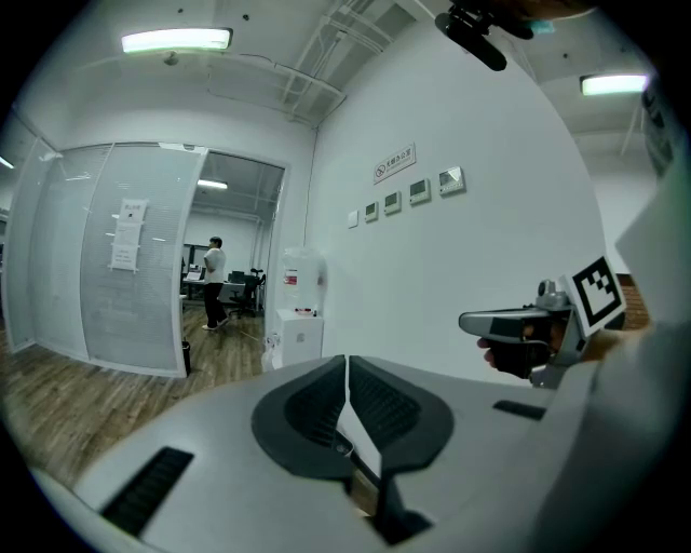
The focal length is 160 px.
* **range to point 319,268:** 114.9 centimetres.
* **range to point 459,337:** 40.8 centimetres.
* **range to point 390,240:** 67.1 centimetres.
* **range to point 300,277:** 104.7 centimetres.
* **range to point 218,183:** 260.0 centimetres.
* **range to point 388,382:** 6.8 centimetres.
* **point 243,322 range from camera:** 318.3 centimetres.
